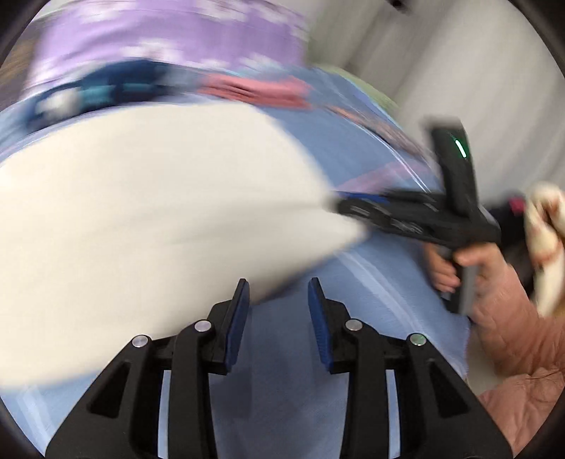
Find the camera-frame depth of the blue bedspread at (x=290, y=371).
11.4 cm

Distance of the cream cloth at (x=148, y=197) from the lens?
15.7 cm

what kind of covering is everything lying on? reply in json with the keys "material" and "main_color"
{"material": "fabric", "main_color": "blue"}

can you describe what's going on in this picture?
a large cream cloth is spread out over a blue fabric cover, with some other folded or crumpled fabrics further back. a person's hand on the right holds a black gripper tool at the edge of the cream cloth, and two dark gripper fingers poke up from the bottom of the view.

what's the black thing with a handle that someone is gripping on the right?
it looks like a hand-held gripper tool.

